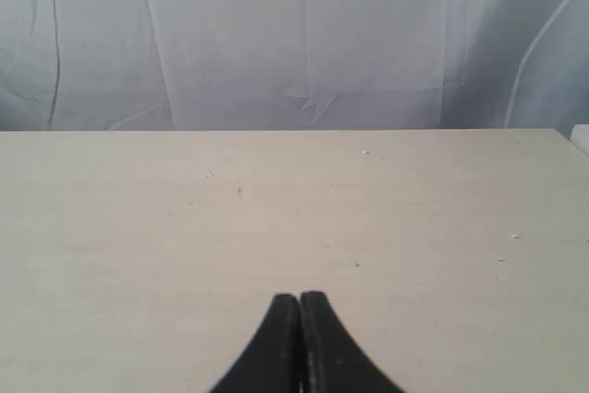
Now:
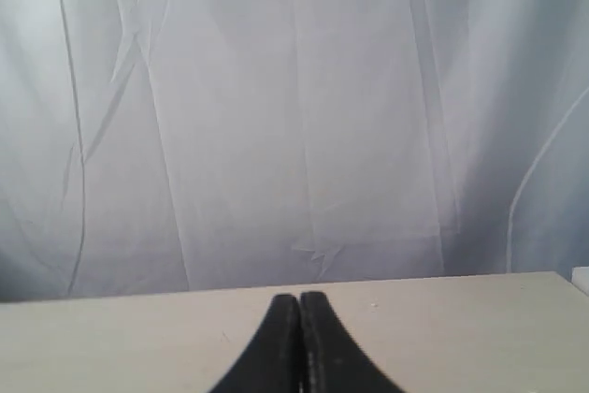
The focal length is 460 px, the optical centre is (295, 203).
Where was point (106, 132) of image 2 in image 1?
out of view
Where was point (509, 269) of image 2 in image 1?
[507, 123]
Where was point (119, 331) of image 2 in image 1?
[104, 165]
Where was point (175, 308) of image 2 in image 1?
[161, 147]
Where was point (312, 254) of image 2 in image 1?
[306, 101]
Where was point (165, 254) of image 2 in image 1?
[148, 92]
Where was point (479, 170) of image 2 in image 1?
[496, 14]
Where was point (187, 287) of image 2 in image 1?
[174, 130]
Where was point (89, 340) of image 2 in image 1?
[73, 172]
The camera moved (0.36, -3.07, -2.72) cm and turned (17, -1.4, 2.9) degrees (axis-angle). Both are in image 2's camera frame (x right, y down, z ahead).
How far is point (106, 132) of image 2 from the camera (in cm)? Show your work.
Match in image 1: out of view, so can't triangulate
Depth ≈ 83.6 cm
